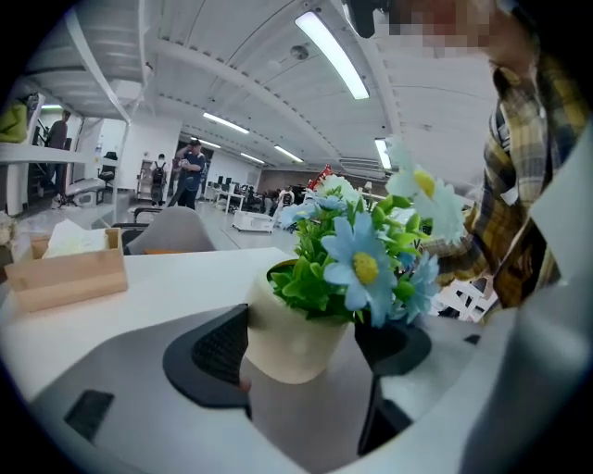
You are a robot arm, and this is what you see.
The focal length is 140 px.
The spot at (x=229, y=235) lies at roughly 2.84 meters from the camera.
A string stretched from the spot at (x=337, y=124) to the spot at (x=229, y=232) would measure 3.50 meters.
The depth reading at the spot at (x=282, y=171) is 4.58 meters.
